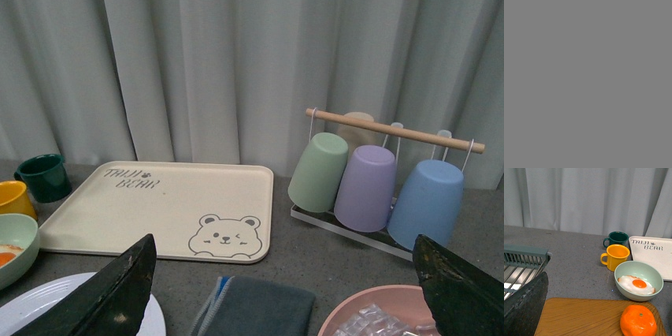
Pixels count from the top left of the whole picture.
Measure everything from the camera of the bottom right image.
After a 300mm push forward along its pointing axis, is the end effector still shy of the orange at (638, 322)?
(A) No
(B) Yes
A
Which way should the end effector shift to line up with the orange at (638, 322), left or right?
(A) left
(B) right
B
